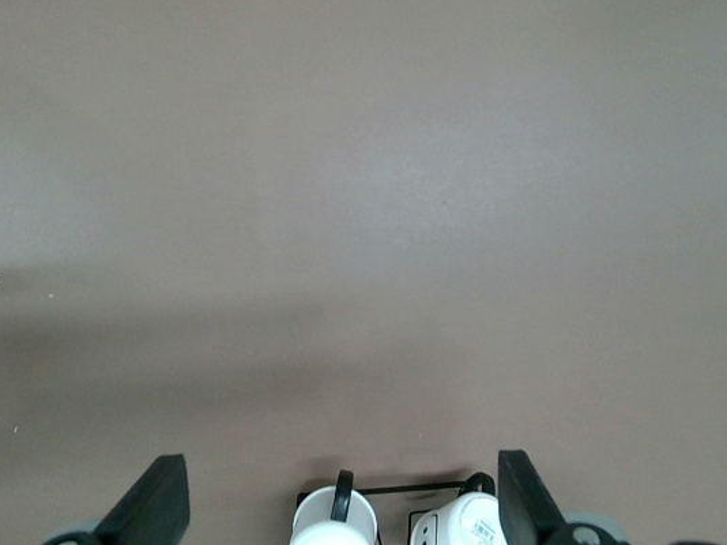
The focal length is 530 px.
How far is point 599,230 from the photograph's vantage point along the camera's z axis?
630mm

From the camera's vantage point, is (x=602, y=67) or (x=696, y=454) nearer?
(x=602, y=67)

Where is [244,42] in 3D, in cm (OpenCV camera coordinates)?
(-13.8, -26.7, 61.2)

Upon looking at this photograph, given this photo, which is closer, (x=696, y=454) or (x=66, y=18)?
(x=66, y=18)

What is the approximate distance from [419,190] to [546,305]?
21.0cm

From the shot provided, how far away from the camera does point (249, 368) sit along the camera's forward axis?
646mm

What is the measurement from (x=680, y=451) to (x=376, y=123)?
1.839ft

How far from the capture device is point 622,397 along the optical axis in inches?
25.51

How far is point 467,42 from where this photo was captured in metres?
0.611

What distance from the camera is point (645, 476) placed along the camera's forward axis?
2.155 feet

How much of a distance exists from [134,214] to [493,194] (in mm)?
429

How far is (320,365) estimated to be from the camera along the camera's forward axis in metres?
0.646

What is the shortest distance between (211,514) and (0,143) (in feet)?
1.680

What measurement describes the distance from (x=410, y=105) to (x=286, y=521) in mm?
533

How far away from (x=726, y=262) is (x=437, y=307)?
14.28 inches

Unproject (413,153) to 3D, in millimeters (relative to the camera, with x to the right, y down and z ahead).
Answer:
(59, -141, 623)

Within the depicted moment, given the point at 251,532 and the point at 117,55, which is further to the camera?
the point at 251,532

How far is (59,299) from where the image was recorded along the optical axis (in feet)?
2.098

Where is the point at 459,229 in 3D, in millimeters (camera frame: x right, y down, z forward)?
(116, -52, 631)

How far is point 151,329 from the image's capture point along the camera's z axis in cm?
64.2

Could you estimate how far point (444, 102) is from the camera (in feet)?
2.027
